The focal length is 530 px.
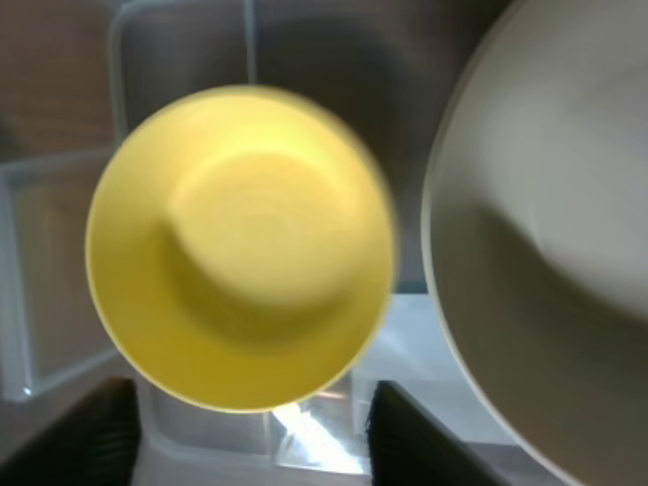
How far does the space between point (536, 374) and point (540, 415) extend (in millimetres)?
17

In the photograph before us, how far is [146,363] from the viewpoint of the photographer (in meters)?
0.187

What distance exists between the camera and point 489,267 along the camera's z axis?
7.85 inches

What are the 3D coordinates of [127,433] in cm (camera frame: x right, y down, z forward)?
(-3.3, 3.2, 8.5)

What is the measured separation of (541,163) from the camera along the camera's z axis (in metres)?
0.207

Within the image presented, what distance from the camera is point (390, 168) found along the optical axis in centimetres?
24.4

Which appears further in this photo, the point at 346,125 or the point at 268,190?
the point at 346,125

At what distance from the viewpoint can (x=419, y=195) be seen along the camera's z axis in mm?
244

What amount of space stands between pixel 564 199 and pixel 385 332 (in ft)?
0.309

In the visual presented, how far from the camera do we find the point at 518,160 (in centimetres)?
20.6

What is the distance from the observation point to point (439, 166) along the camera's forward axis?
0.148 m

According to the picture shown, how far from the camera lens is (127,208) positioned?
0.629 ft

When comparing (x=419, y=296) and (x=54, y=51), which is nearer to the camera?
(x=54, y=51)

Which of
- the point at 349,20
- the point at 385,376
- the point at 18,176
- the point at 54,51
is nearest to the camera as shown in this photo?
the point at 18,176

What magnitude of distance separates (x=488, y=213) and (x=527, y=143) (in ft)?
0.098

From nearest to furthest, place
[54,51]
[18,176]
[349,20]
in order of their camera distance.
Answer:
[18,176], [54,51], [349,20]

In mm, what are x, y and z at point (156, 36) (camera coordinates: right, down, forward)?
(-83, -103, 250)

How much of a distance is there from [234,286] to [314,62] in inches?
4.29

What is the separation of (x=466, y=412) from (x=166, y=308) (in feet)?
0.481

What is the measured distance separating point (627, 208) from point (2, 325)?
22.9 cm

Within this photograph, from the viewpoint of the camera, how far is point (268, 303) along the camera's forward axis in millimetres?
209

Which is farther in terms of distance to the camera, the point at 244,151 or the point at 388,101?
the point at 388,101

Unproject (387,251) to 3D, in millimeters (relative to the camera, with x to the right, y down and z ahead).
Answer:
(21, 3, 185)
